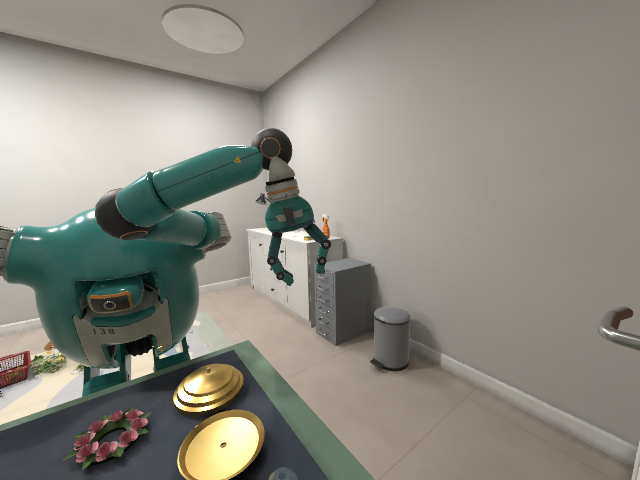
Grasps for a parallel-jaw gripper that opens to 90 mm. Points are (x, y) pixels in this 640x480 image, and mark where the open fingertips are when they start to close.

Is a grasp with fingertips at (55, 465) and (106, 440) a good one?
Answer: Yes

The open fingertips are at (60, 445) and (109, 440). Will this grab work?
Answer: Yes

